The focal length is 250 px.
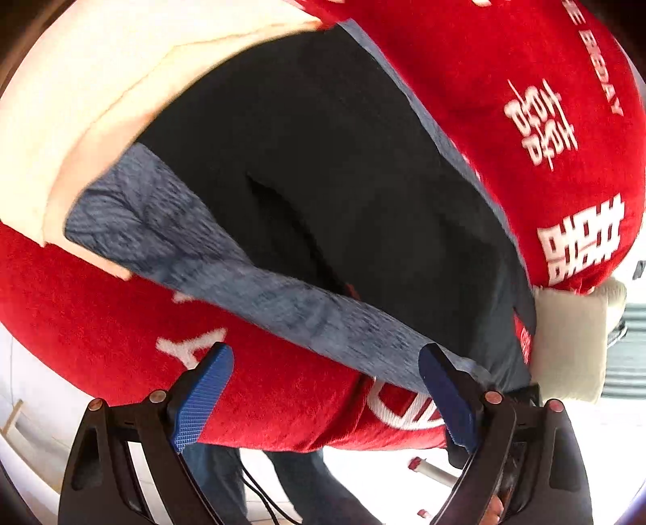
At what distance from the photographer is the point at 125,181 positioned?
0.222ft

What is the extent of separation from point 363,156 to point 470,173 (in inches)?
11.51

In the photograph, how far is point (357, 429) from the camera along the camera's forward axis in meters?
0.211

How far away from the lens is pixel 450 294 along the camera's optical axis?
0.647 ft

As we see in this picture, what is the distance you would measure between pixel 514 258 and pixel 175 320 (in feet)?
1.831

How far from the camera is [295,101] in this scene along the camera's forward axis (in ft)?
0.424

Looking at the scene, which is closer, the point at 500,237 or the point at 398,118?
the point at 398,118

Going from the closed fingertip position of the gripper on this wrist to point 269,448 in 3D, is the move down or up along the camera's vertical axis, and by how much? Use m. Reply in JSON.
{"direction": "down", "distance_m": 0.123}

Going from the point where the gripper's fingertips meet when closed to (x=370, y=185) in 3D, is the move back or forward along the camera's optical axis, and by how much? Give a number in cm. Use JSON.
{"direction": "forward", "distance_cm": 2.7}

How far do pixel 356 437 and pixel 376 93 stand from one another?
1.155ft

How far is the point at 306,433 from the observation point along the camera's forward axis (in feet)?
0.589

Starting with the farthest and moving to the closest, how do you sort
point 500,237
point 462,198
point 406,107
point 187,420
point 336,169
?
point 500,237 > point 462,198 > point 406,107 > point 336,169 > point 187,420

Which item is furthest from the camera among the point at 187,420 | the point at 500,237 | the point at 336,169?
the point at 500,237

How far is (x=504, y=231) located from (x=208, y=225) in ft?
1.615

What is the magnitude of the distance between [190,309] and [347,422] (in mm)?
164

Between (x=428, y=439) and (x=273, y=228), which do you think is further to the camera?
(x=428, y=439)

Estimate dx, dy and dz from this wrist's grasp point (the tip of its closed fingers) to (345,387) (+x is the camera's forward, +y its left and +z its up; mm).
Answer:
(58, -17, -55)

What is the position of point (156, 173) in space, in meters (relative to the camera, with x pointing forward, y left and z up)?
(0.077, 0.068, 0.041)

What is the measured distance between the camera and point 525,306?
44.2 cm

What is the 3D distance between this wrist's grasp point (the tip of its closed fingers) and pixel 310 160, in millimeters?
101

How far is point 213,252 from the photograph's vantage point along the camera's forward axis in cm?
9.0

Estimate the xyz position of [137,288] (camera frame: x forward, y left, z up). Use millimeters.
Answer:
(102, 98, -6)

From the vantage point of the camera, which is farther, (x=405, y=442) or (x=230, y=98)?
(x=405, y=442)

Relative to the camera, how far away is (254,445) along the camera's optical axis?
0.167m

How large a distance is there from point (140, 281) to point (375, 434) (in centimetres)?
25.3

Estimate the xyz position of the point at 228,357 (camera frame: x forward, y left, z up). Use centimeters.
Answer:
(10.6, 4.5, -3.8)

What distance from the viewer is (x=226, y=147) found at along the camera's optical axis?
0.337 ft
